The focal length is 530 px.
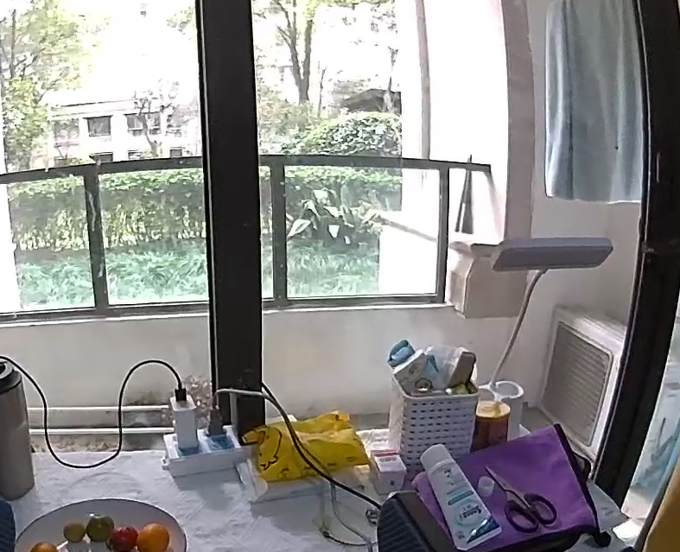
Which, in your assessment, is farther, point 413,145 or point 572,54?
point 413,145

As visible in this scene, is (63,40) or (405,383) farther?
(63,40)

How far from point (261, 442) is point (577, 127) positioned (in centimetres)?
156.3

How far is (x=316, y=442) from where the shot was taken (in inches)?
23.78

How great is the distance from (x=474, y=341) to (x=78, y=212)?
1825mm

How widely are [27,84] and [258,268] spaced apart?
168.3cm

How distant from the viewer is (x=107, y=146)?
6.345 ft

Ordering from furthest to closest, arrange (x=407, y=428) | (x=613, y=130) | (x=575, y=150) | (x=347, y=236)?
(x=347, y=236), (x=575, y=150), (x=613, y=130), (x=407, y=428)

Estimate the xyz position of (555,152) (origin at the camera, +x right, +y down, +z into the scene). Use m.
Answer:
(0.762, -0.435, 1.713)

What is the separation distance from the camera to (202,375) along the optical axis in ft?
6.78

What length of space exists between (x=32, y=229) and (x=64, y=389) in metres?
0.70

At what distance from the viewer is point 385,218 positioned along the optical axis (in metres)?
2.40

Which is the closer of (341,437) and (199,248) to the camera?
(341,437)

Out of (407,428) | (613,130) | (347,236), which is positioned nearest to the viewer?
(407,428)

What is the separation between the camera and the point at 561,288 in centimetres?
242.1

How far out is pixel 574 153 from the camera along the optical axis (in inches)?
66.17

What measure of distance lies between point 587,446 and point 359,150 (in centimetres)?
161.3

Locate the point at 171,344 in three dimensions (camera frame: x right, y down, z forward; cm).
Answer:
(-68.6, 27.6, 208.2)

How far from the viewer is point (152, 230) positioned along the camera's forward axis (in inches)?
82.43

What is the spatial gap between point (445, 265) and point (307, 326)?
0.73m

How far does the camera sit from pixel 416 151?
2391 millimetres

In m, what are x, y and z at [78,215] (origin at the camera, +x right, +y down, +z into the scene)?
(-1.049, -0.272, 1.978)

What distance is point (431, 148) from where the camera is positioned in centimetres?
240.4
